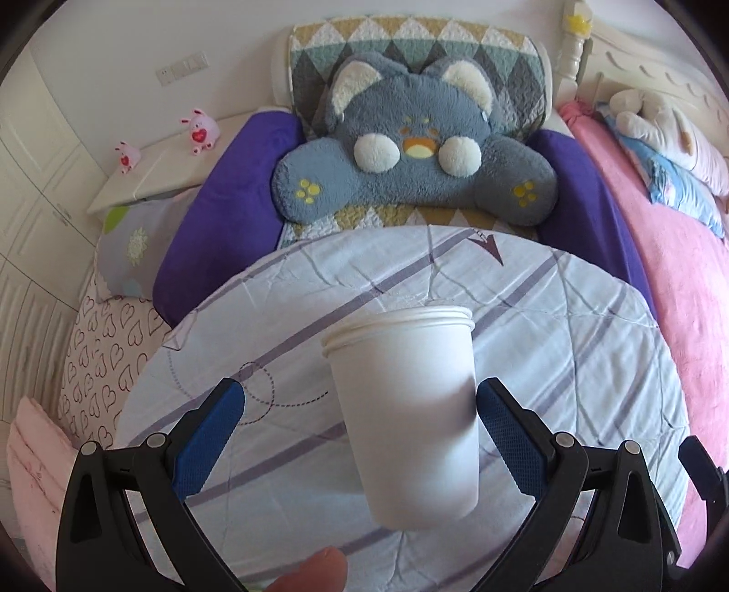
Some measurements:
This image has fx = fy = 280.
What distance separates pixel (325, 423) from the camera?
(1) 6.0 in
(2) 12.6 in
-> (1)
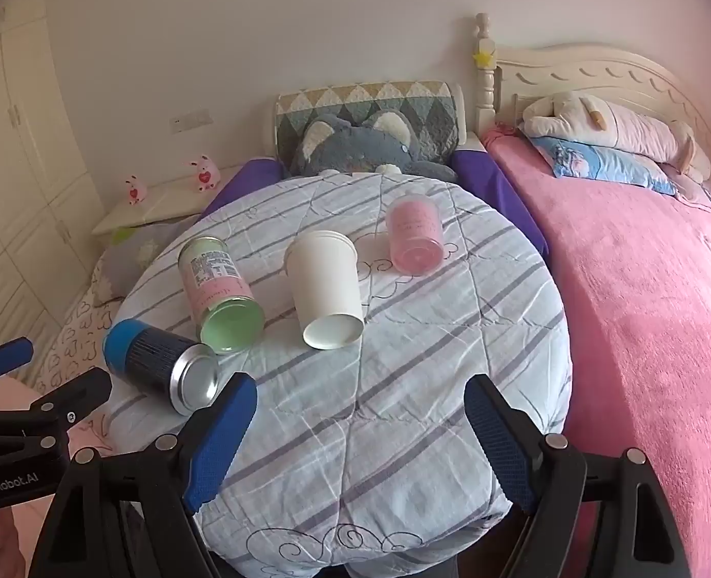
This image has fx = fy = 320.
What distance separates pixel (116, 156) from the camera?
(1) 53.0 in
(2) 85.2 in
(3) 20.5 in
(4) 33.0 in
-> (1)
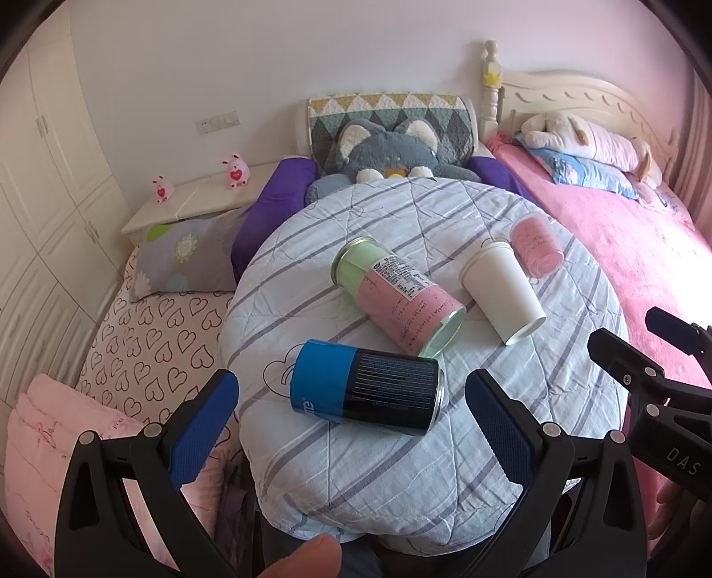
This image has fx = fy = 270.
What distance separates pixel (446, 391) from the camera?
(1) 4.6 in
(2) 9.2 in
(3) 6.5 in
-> (2)
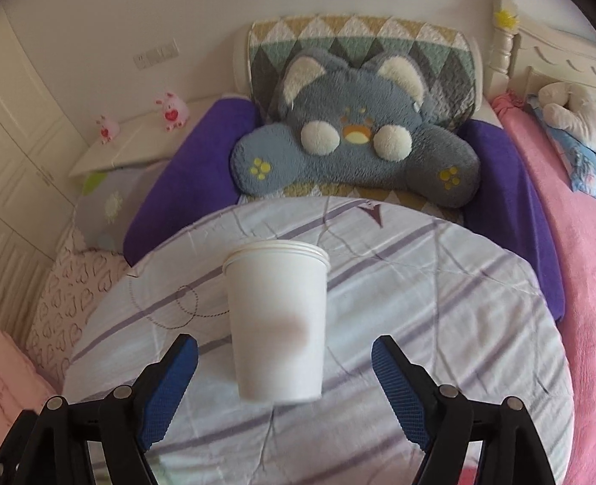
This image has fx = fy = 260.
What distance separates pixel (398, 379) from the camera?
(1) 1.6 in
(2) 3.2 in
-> (2)
